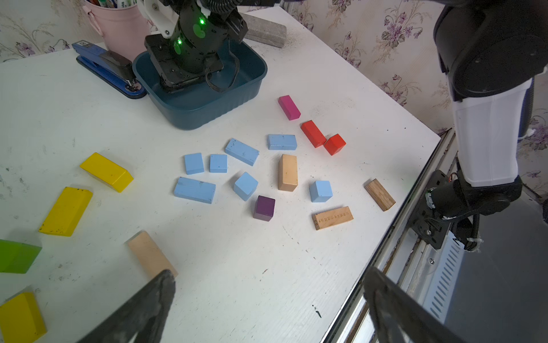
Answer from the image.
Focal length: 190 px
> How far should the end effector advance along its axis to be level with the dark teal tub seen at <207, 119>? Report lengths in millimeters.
Along the gripper's pointing direction, the dark teal tub seen at <207, 119> lies ahead of the fingertips by 319 mm.
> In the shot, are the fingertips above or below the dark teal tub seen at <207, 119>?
The fingertips appear below the dark teal tub seen at <207, 119> in the shot.
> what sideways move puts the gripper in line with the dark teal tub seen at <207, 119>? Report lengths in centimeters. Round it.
Centering the tool tip on the dark teal tub seen at <207, 119> calls for a sideways translation of 13 cm to the left.
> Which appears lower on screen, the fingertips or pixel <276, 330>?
Pixel <276, 330> is lower in the frame.
